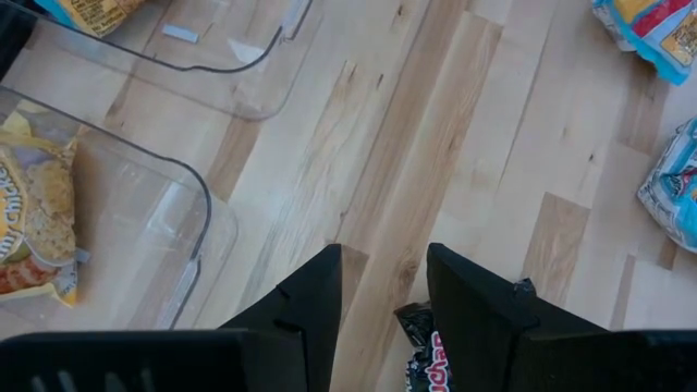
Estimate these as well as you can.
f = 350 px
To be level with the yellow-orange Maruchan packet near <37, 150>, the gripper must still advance 16.0 centimetres.
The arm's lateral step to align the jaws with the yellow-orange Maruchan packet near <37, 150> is 24.5 centimetres to the left.
